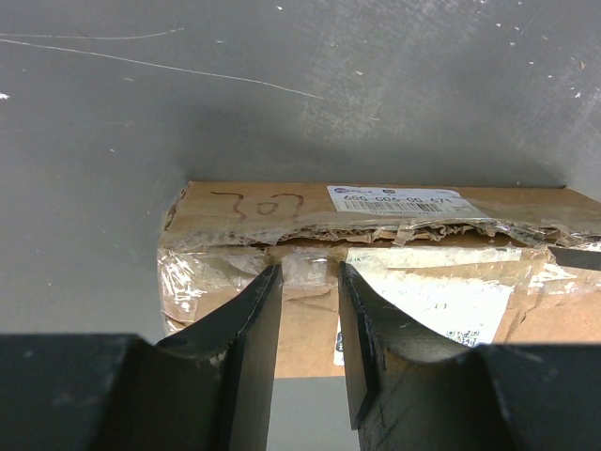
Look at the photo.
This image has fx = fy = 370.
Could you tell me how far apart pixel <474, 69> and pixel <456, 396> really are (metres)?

about 0.199 metres

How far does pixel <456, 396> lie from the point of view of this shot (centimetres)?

about 3.3 centimetres

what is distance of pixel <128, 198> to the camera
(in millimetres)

about 202 millimetres

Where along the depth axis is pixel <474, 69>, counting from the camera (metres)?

about 0.190 metres

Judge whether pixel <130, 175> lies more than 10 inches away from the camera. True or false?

false

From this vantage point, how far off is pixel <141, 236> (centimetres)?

about 21.3 centimetres

